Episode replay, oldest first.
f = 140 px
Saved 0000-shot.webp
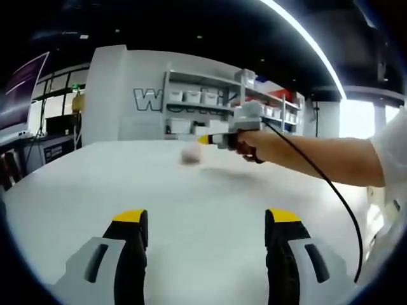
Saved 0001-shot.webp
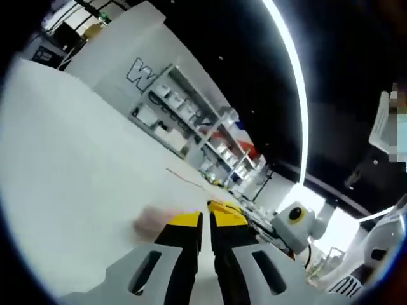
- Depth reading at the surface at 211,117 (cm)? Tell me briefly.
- Maybe 348.9 centimeters.
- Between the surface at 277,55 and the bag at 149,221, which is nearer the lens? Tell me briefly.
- Going with the bag at 149,221.
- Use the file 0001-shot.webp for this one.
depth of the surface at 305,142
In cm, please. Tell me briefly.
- About 239.1 centimeters from the camera.
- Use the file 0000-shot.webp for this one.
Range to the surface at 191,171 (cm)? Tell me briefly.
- It's roughly 38.1 centimeters from the lens.
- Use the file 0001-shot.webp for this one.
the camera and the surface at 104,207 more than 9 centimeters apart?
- Yes
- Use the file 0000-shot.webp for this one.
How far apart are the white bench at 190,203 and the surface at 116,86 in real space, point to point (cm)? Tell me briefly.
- 285.9 centimeters or so.
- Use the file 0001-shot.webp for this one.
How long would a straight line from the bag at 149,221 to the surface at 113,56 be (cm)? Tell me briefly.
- ~295.6 centimeters
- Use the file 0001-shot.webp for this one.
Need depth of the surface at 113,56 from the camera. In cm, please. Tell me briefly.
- Its depth is about 162.7 centimeters.
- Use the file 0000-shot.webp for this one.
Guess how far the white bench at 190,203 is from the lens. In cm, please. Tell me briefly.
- I'd say 21.8 centimeters.
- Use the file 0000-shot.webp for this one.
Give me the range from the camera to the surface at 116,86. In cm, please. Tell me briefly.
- Looks like 200.7 centimeters.
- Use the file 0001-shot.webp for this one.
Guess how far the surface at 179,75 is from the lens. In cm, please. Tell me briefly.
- That's 227.5 centimeters.
